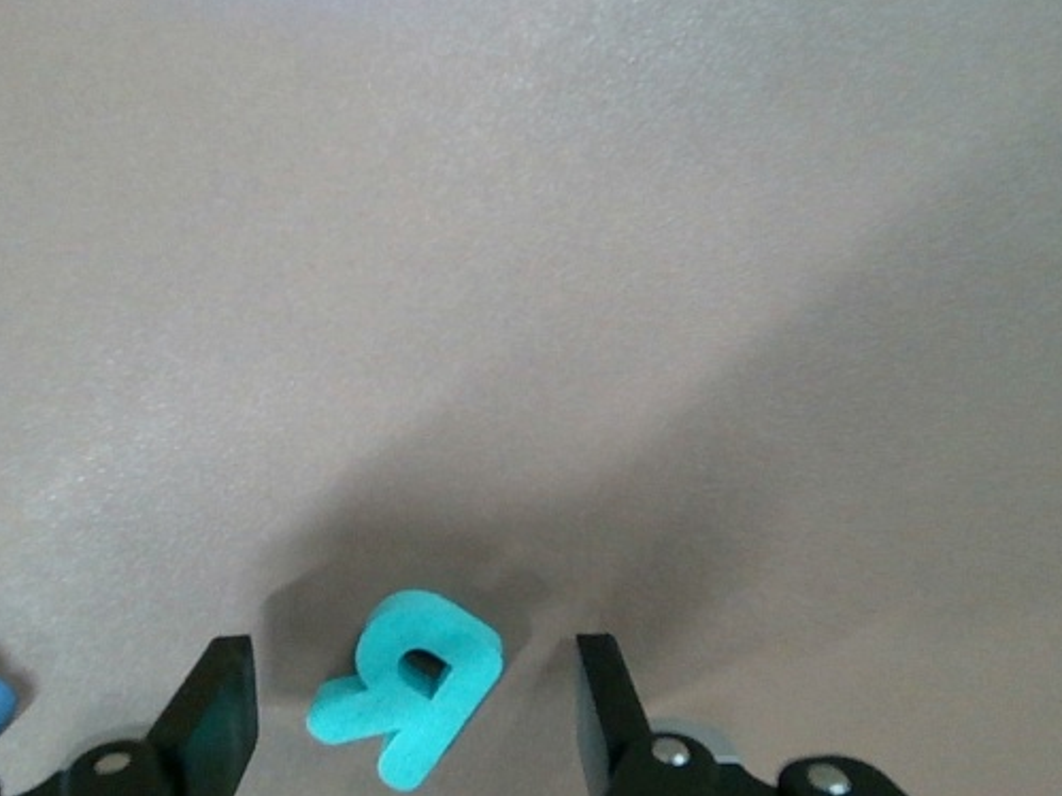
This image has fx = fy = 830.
- Quick one: is the teal letter at (407, 686) under 4 centimeters wide? Yes or no?
- Yes.
- Quick one: depth of the teal letter at (407, 686)? In cm, please. Tell me briefly.
- 15.2 centimeters from the camera.
